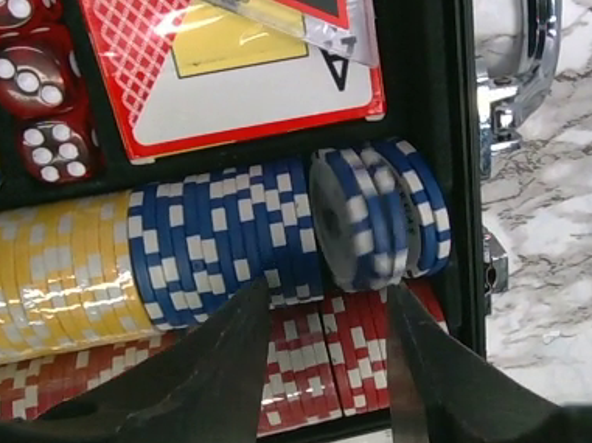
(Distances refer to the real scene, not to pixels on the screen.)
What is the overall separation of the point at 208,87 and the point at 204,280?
4.6 cm

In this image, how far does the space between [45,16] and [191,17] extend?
33mm

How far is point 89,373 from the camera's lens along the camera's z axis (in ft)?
0.563

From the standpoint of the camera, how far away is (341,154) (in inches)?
6.18

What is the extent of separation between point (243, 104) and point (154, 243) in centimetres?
4.0

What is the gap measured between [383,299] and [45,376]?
9.5cm

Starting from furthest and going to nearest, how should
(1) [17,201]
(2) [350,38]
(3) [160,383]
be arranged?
(1) [17,201] > (2) [350,38] > (3) [160,383]

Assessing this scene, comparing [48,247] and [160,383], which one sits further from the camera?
[48,247]

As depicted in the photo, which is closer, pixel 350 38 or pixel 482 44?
pixel 350 38

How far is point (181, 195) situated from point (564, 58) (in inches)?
4.82

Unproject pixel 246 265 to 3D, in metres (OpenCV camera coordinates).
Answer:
(-0.012, 0.011, 0.149)

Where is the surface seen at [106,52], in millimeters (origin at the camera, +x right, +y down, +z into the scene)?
(-43, -39, 143)

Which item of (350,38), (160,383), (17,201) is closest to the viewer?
(160,383)

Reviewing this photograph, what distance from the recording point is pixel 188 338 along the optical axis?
10.7cm

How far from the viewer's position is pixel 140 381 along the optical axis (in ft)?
0.289

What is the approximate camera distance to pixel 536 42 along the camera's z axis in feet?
0.553

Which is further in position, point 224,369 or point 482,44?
point 482,44

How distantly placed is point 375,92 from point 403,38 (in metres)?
0.016

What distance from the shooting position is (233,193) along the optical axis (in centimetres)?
15.2

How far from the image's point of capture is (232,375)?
100 mm

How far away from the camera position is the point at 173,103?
150 mm

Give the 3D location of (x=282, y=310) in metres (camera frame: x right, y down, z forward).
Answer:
(-0.004, 0.025, 0.174)

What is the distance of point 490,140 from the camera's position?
0.507ft
